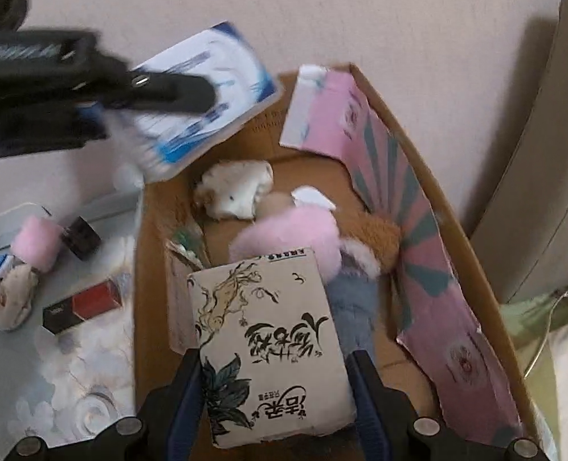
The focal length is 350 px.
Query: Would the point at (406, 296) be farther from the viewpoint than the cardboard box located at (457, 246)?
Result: yes
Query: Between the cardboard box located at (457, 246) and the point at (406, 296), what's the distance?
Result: 6.6 cm
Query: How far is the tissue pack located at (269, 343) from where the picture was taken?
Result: 11.1 cm
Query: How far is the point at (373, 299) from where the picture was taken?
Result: 21.5 cm
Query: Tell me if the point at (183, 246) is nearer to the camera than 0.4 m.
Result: yes
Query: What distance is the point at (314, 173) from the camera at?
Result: 33.1 cm
